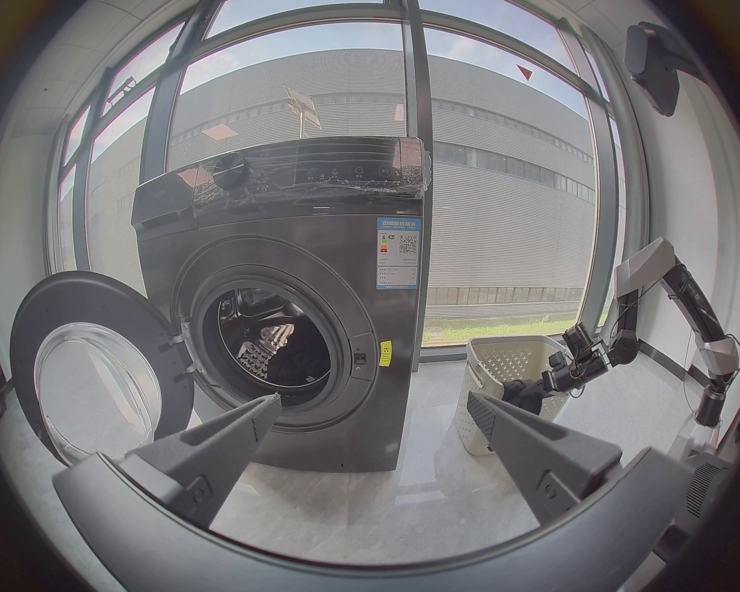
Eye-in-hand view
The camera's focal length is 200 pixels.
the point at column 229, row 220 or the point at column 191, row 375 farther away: the point at column 191, row 375
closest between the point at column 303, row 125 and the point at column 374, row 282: the point at column 374, row 282
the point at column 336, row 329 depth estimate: 14 inches
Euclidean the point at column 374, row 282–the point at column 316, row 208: 6 inches
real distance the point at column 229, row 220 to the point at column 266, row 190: 3 inches
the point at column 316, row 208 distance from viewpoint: 11 inches
